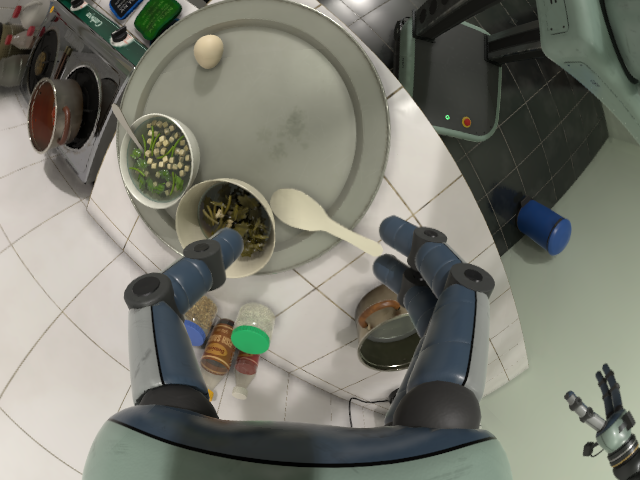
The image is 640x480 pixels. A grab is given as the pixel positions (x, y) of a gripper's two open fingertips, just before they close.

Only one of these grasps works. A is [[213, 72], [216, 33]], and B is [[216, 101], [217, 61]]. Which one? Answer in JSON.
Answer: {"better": "A", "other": "finger_hits_object"}

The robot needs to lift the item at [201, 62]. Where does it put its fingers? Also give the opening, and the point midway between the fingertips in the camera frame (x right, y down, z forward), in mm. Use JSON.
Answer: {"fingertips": [[199, 71], [225, 34]], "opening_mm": 76, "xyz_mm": [-174, -301, 282]}

